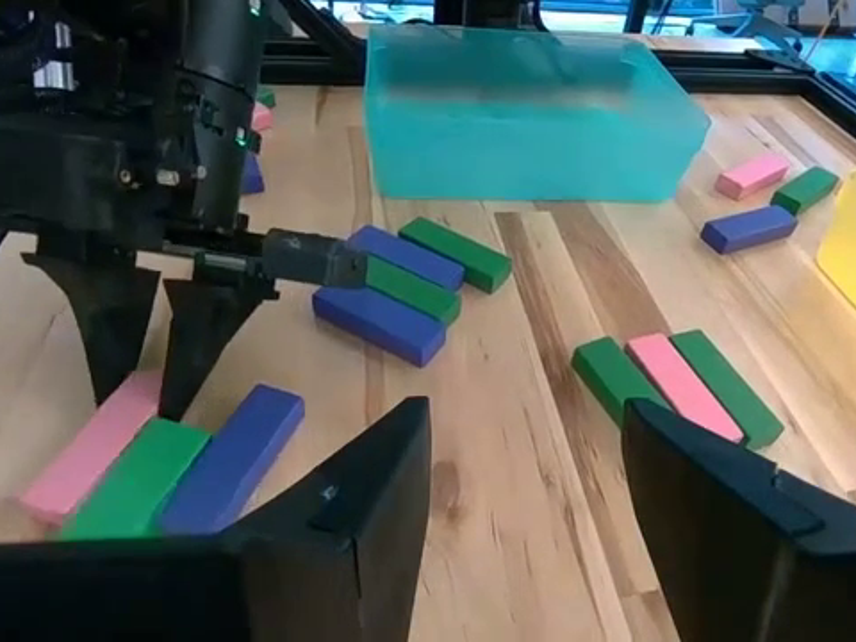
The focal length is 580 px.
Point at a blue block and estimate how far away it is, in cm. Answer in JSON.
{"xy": [223, 475], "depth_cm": 24.3}
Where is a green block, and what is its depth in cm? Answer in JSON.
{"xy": [485, 264], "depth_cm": 36.3}
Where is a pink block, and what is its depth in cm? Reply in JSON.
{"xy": [70, 478], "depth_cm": 23.6}
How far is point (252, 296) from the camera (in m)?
0.258
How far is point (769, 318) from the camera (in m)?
0.374
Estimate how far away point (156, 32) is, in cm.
22.9
